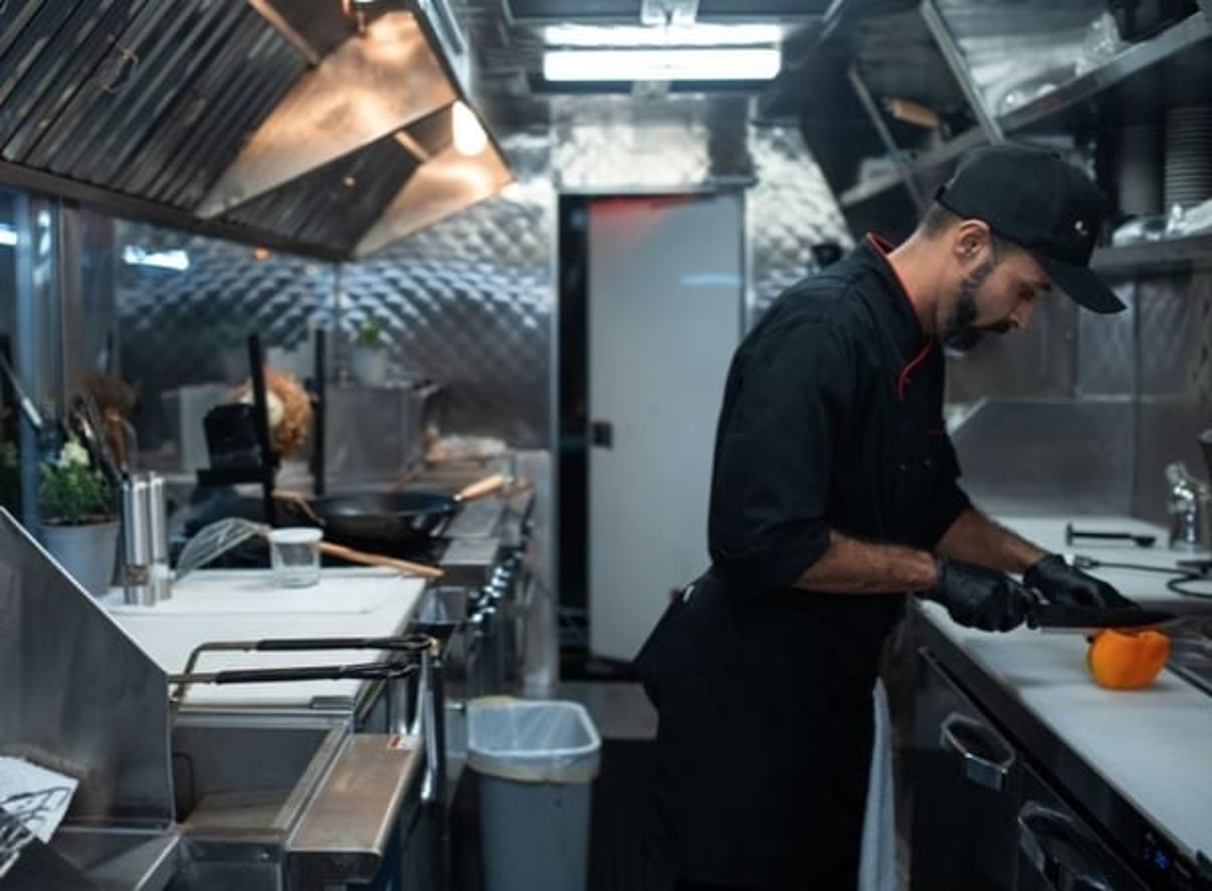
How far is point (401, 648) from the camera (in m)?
1.572
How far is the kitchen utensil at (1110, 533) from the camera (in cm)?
282.0
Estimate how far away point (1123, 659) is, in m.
1.762
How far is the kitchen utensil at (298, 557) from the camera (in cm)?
223.0
